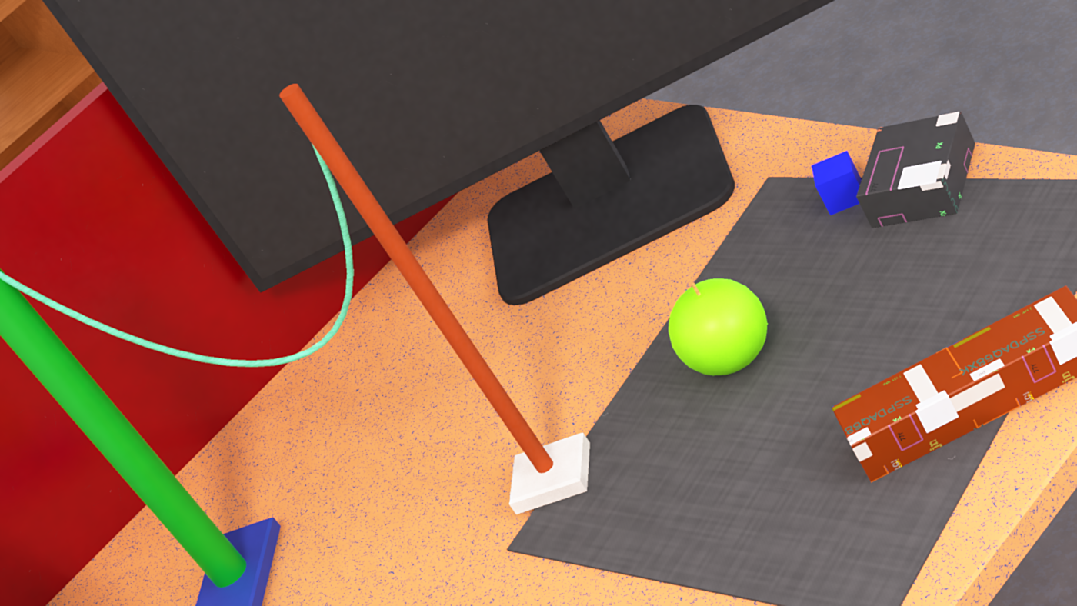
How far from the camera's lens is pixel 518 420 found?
4.449ft

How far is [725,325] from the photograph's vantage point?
1348 mm

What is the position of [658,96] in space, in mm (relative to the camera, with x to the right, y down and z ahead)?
(194, -334, 3072)

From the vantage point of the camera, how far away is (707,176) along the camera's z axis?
159.0 cm

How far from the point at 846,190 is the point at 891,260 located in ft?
0.288

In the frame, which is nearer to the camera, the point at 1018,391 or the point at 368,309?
the point at 1018,391

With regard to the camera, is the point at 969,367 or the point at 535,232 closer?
the point at 969,367

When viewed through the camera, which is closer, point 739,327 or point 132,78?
point 739,327

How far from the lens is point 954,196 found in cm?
140.2

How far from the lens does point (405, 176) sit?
5.271 feet

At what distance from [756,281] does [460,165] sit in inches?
11.52

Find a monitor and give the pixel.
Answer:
(426, 116)

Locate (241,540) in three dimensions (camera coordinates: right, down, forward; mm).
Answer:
(-234, 188, 1504)

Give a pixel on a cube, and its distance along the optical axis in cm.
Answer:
(837, 182), 146.0 cm

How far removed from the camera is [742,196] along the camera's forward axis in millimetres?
1561

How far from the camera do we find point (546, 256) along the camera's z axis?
63.65 inches

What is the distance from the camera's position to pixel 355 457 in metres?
1.547

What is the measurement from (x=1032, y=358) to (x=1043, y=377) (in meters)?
0.018

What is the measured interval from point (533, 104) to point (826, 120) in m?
1.280
